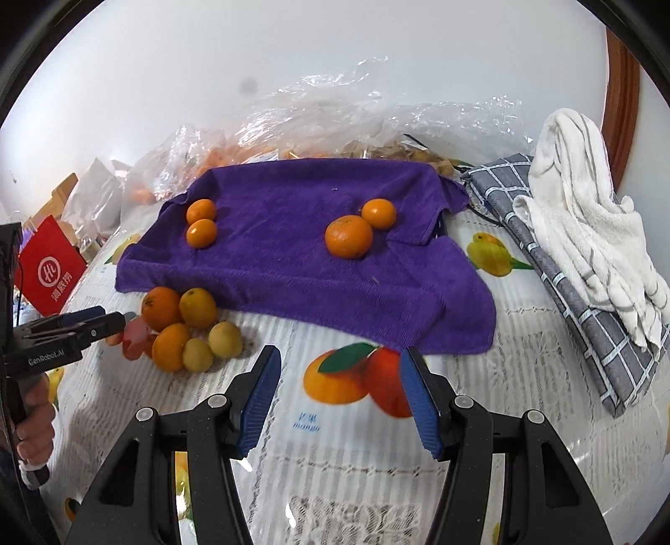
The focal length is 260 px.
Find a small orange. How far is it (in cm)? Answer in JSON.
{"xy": [377, 212], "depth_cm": 23.4}
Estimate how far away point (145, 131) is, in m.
0.397
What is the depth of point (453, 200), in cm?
27.4
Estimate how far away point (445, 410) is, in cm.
6.9
